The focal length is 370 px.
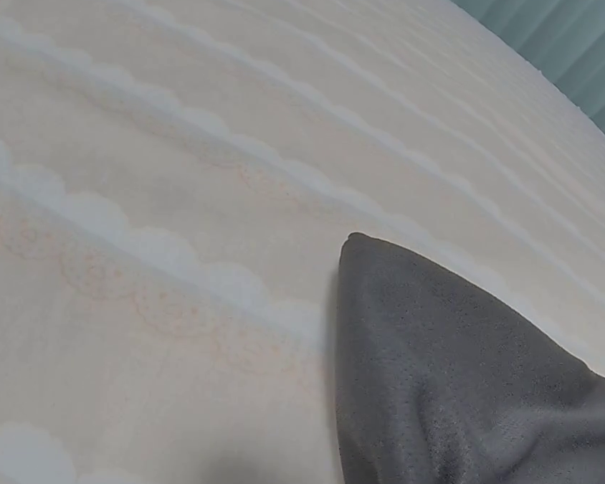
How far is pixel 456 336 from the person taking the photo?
0.134 metres

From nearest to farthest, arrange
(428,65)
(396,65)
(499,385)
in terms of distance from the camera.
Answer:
(499,385)
(396,65)
(428,65)

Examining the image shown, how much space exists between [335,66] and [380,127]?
0.072m

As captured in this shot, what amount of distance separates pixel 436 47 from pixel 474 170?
28.5cm

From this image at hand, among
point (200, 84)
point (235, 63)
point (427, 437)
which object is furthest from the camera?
point (235, 63)

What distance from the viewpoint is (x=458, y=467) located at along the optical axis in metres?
0.095

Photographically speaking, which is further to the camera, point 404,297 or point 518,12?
point 518,12

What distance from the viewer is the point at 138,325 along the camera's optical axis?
11.4 cm

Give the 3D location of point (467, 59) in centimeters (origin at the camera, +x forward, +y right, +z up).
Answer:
(50.8, 22.5, 28.3)

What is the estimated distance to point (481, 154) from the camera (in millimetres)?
295

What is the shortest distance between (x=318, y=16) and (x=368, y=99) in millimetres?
141

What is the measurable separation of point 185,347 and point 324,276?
0.061 meters

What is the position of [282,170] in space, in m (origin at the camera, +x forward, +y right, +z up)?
(0.182, -0.010, 0.034)

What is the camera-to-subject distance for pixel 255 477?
0.093m

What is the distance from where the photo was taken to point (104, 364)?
10.3cm

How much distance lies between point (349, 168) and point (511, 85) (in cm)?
52.5

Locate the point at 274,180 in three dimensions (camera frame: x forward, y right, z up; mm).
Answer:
(176, -13, 28)

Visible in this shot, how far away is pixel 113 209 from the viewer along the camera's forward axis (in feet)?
0.454

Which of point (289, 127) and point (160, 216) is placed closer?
point (160, 216)

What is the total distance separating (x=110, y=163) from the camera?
0.494 feet

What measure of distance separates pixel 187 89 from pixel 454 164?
18.1 centimetres

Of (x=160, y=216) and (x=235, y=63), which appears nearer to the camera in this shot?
(x=160, y=216)

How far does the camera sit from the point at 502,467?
0.108 metres
